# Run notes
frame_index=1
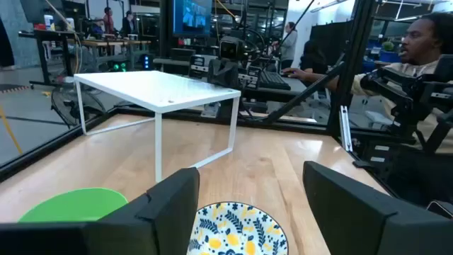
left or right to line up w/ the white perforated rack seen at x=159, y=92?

left

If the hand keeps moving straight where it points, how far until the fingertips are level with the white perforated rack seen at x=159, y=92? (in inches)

13.6

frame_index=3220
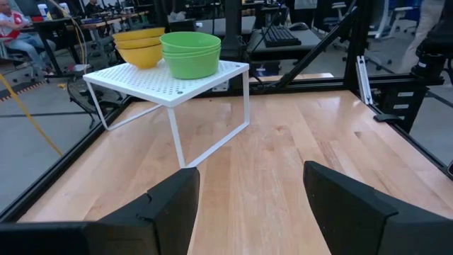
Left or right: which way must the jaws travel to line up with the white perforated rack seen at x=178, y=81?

left

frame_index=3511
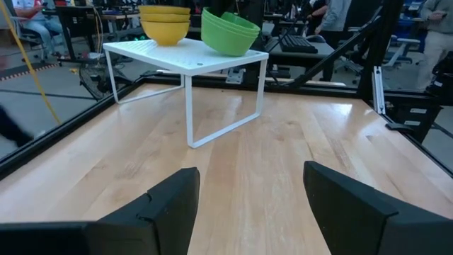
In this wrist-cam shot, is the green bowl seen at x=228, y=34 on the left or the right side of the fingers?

left

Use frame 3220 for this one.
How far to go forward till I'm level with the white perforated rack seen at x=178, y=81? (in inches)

13.9

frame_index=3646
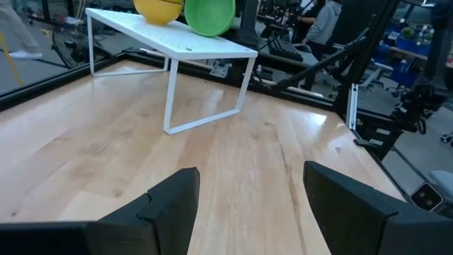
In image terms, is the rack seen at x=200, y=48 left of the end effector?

Yes

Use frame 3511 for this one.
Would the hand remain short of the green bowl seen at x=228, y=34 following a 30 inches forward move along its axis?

No

